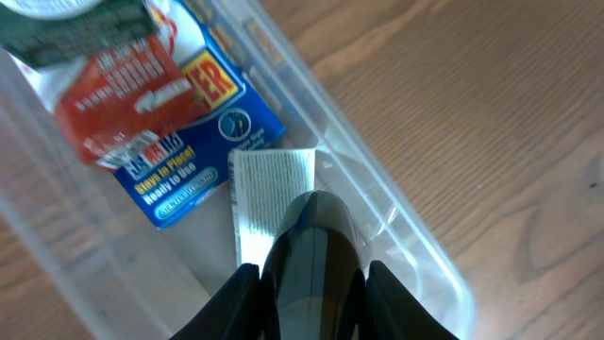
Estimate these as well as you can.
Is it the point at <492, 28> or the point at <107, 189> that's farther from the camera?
The point at <492, 28>.
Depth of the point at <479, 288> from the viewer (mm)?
About 240 mm.
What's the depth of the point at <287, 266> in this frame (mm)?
About 81 mm.
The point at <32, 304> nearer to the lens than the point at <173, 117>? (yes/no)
No.
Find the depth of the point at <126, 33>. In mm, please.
About 151 mm.
